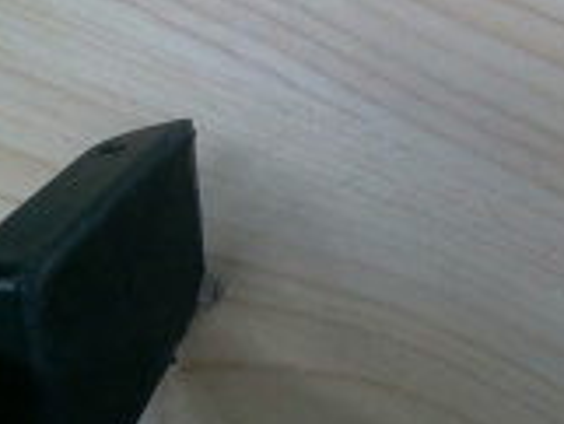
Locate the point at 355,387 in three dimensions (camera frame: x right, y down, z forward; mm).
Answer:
(10, 22, 98)

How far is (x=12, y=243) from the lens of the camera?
0.070 metres

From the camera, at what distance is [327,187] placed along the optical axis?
4.29 inches

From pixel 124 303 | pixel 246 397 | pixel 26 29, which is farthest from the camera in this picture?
pixel 26 29

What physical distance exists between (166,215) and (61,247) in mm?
19

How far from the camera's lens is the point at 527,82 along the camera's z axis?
0.359 feet

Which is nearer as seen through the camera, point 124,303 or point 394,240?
point 124,303

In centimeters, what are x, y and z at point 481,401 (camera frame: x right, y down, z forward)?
(2.5, 2.4, 9.5)

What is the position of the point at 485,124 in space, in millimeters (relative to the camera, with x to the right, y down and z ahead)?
(30, -13, 108)

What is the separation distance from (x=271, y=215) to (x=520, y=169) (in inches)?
1.41

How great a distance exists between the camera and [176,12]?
12.5 centimetres

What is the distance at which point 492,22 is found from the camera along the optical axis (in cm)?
11.4

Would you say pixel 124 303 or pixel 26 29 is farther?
pixel 26 29

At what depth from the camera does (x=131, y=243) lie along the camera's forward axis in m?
0.079

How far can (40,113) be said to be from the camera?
12.2 centimetres

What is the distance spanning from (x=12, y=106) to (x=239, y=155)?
36 mm

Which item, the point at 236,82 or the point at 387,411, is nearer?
the point at 387,411

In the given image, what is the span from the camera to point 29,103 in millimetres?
123

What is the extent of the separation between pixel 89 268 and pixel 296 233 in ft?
0.131

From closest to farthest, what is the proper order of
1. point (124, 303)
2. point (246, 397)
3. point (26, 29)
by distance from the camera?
point (124, 303), point (246, 397), point (26, 29)

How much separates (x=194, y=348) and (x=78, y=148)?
0.115 ft

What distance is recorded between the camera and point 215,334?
10.4 centimetres
